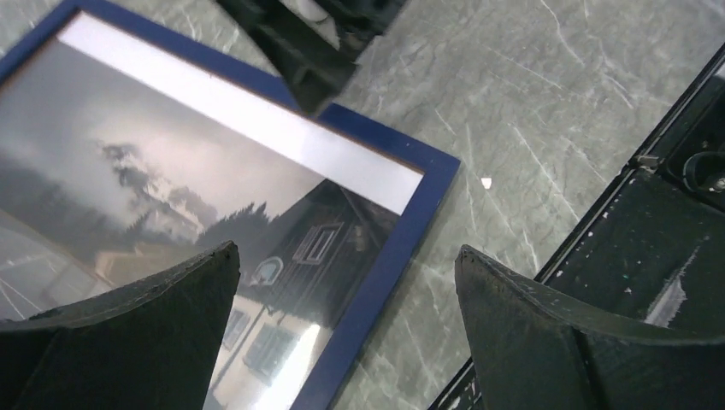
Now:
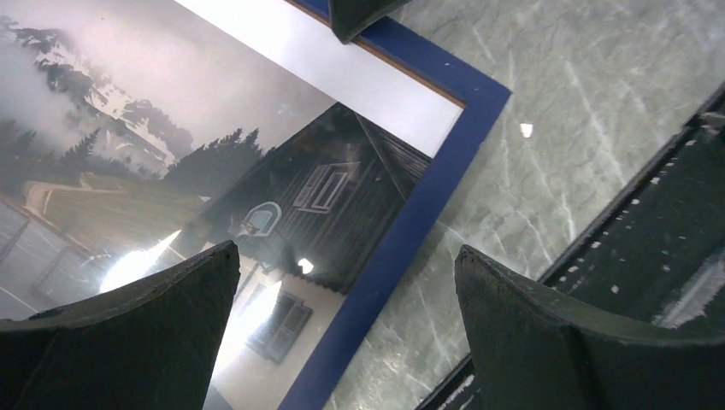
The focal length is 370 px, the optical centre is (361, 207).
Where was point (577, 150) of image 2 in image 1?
[532, 195]
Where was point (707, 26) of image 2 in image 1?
[629, 89]
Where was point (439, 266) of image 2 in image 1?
[422, 300]
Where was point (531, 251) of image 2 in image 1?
hidden
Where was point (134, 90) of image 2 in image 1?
[177, 180]
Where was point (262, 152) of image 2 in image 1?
[269, 219]
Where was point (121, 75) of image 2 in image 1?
[169, 170]
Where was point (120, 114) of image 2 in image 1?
[166, 198]
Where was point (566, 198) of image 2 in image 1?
[527, 235]
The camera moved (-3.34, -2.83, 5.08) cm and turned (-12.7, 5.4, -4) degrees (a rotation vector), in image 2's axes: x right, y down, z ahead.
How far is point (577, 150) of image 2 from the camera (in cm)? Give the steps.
In image 1: (532, 195)
Lens distortion: small
Corrected for the turn = (532, 195) rotated by (12.7, -5.4, 4) degrees = (499, 124)
Parallax in x = 499 - 577 = -78 px
Pixels from centre = 499 - 361 = 138 px
Depth = (focal length · move right - pixels from centre · move ahead) / parallax = (370 · (-3.34) - 138 · 5.08) / (-78) = (-1235.8 - 701.04) / (-78) = -1936.84 / (-78) = 24.8 cm
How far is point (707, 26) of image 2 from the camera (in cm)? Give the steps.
In image 1: (629, 89)
Lens distortion: small
Corrected for the turn = (629, 89) rotated by (12.7, -5.4, 4) degrees = (611, 21)
Parallax in x = 611 - 707 = -96 px
Pixels from centre = 611 - 361 = 250 px
Depth = (focal length · move right - pixels from centre · move ahead) / parallax = (370 · (-3.34) - 250 · 5.08) / (-96) = (-1235.8 - 1270) / (-96) = -2505.8 / (-96) = 26.1 cm
